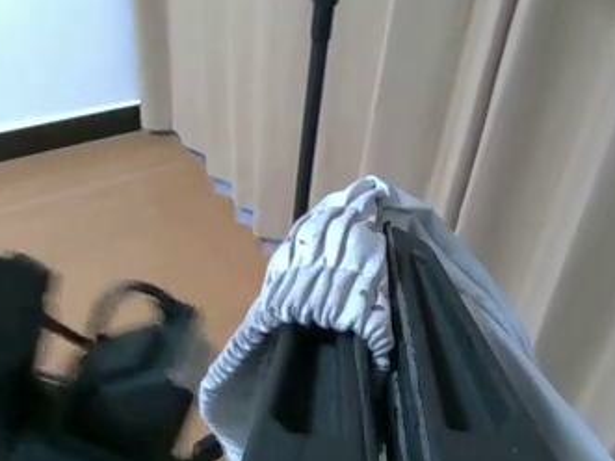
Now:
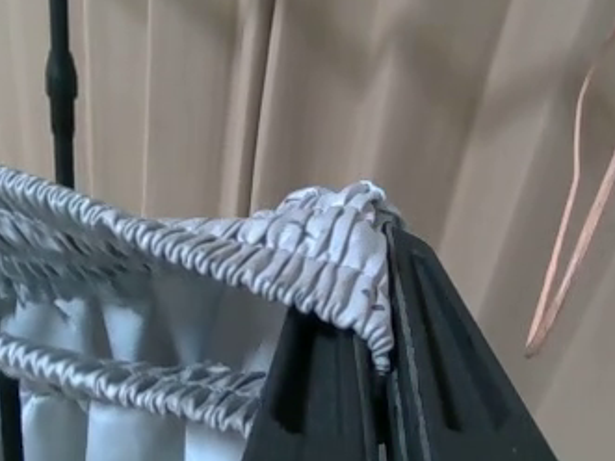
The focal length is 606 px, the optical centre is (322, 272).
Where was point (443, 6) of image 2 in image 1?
out of view
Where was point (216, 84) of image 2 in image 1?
[464, 0]
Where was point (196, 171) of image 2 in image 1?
[429, 89]
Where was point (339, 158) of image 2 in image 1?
[585, 81]
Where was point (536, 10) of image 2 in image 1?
out of view
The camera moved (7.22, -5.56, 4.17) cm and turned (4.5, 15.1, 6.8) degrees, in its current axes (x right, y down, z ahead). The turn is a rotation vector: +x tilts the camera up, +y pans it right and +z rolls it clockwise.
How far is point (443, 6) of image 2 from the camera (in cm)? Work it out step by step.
Match in image 1: out of view, so can't triangulate
Estimated depth ≈ 61.5 cm
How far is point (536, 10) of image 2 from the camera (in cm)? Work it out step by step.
Match in image 1: out of view, so can't triangulate
Estimated depth ≈ 58.0 cm
